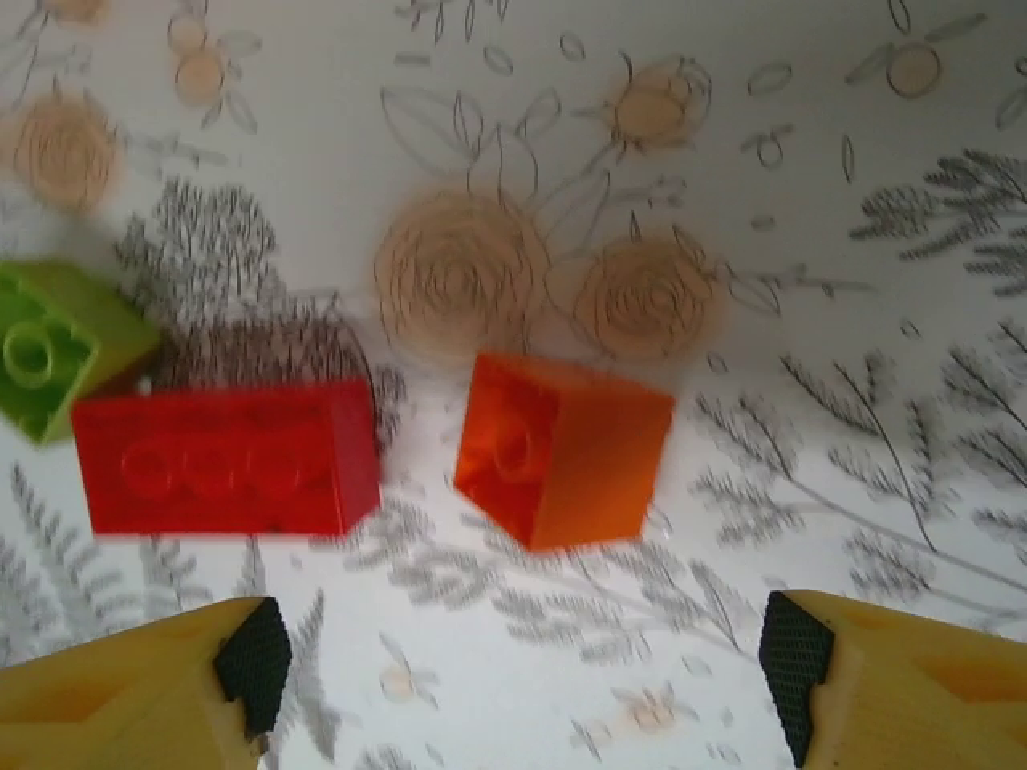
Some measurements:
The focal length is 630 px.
Q1. the red lego @ (225, 457) how wide
A1. 32 mm

Q2. Work out which of the red lego @ (225, 457) and the orange lego @ (562, 449) is closer to the camera.
A2. the orange lego

Q3. How long do you think the red lego @ (225, 457) is?
A3. 67 mm

